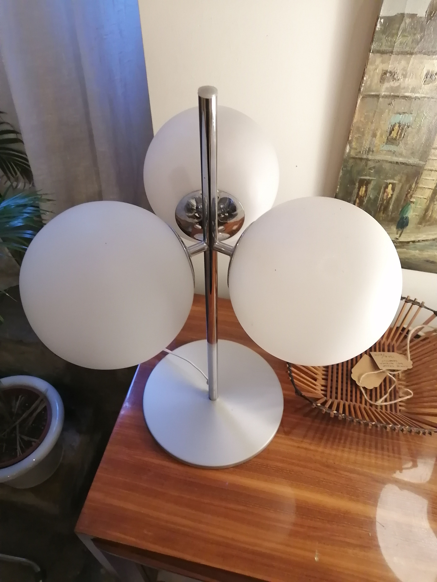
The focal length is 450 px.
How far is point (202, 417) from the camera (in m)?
0.825
